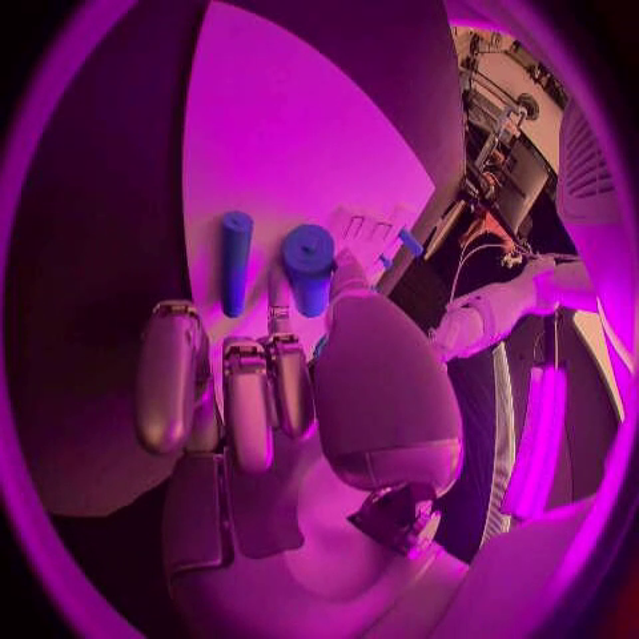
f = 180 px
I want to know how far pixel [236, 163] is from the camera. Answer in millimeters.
Depth: 61mm.
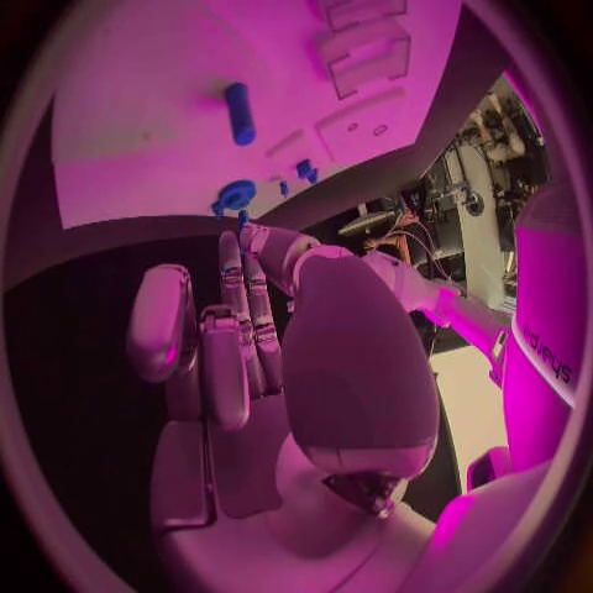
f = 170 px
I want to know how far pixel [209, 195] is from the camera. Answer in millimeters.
Depth: 221mm.
